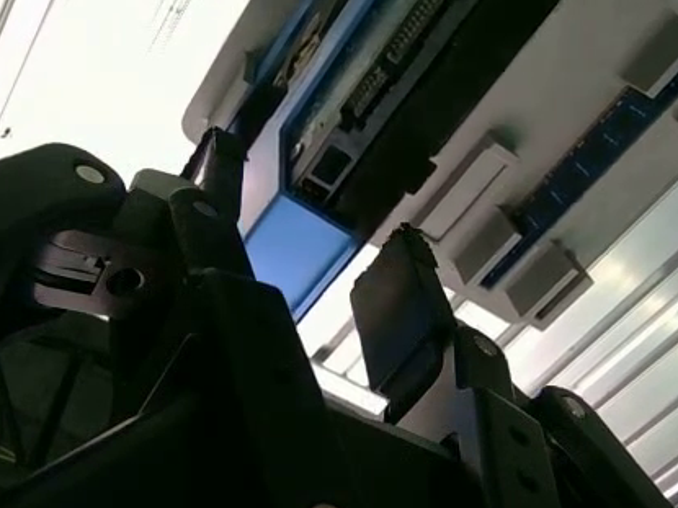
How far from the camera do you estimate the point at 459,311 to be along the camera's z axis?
0.36m

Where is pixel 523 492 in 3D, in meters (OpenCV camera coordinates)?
(0.023, 0.030, 0.085)

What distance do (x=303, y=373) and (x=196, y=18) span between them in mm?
226

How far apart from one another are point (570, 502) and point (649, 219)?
265mm

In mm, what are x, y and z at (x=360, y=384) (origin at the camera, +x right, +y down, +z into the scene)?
(12, 76, 383)

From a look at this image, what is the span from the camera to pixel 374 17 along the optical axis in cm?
14.6

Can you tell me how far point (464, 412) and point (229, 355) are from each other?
0.04m

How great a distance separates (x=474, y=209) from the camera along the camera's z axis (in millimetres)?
312

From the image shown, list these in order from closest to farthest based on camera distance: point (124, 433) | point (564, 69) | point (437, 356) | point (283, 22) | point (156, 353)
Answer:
point (124, 433) → point (156, 353) → point (437, 356) → point (283, 22) → point (564, 69)

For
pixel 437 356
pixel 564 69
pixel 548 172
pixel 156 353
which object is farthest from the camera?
pixel 548 172

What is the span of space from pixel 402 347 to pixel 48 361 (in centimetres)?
137.2

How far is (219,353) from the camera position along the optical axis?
8.0 cm

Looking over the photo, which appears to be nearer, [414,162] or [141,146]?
[414,162]

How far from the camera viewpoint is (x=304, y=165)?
0.456 ft

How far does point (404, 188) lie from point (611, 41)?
187 millimetres

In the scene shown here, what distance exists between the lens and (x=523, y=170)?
31.0cm

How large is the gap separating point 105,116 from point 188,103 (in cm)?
4.0

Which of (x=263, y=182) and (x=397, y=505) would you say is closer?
(x=397, y=505)

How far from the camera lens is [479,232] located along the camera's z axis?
0.32m

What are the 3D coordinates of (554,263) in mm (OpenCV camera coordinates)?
(103, 5, 326)

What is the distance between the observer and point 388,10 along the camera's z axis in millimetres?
140

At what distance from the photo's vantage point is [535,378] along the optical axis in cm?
39.0

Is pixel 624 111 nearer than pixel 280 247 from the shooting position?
No
